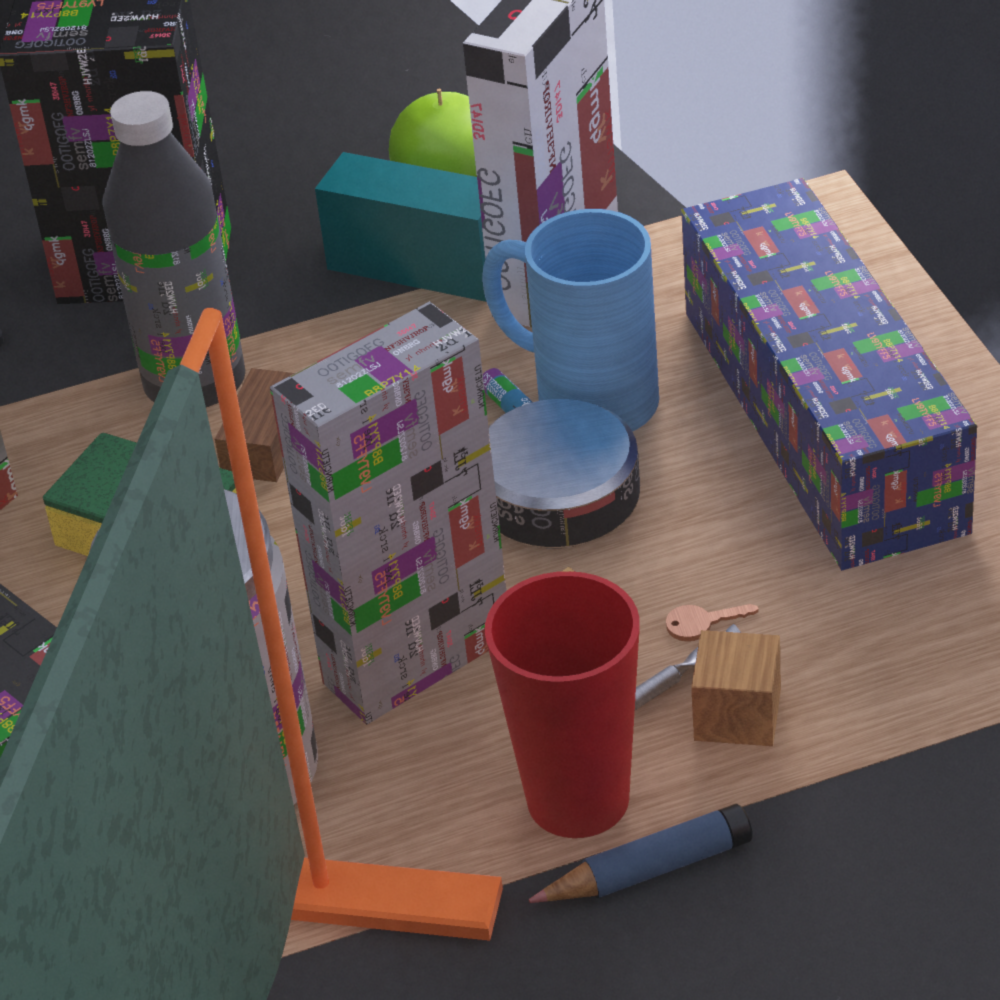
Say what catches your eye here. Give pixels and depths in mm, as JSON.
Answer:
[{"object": "box", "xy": [539, 122], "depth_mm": 1453}, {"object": "bottle", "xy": [165, 244], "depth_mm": 1438}]

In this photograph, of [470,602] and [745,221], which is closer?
[470,602]

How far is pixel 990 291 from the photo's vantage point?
5.734 feet

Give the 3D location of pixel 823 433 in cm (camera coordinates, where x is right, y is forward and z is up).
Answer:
(15.8, 134.7, 3.3)

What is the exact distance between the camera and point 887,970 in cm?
119.6

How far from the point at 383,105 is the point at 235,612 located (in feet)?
2.388

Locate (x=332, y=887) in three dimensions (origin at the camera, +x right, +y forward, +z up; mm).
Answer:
(-75, 1239, -174)

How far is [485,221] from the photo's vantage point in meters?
1.506

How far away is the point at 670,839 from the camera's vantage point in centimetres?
123.7

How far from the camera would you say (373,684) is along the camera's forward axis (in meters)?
1.314

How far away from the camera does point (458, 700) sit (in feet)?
4.381

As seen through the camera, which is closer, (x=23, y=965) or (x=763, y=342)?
(x=23, y=965)

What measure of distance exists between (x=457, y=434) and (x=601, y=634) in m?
0.113

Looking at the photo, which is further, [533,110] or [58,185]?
[58,185]

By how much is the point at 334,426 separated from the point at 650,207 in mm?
464

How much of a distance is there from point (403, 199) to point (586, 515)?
0.254 m

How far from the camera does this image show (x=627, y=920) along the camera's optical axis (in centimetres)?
122.8

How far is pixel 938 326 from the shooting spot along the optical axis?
151.5 centimetres
